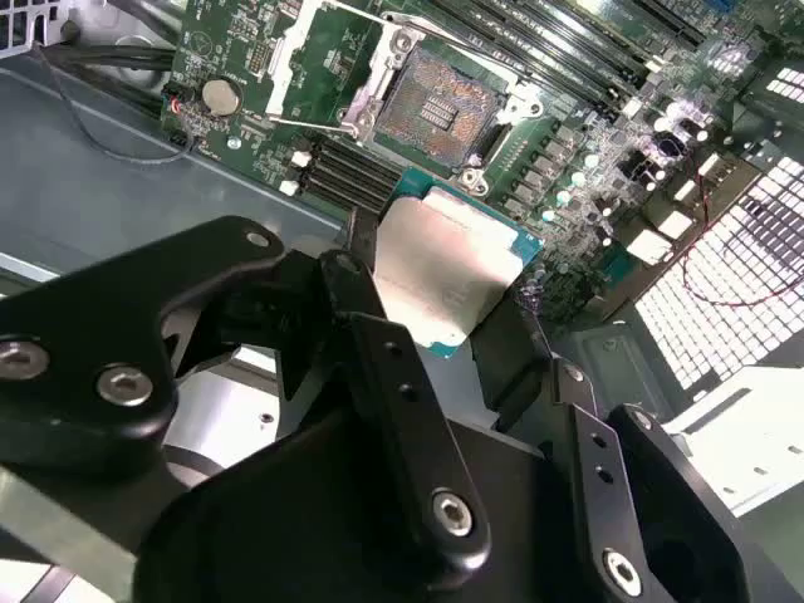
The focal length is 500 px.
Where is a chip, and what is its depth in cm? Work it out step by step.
Location: (446, 270)
Edge pixels: (377, 233), (498, 300)
Apparent size = √((498 − 377)² + (300 − 233)²) = 138 px
Actual size ≈ 4.1 cm
Distance = focal length × actual size ÷ apparent size = 500 × 4.1 ÷ 138 = 14.9 cm
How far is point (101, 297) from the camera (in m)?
0.073
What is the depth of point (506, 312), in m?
0.144
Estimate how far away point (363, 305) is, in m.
0.100
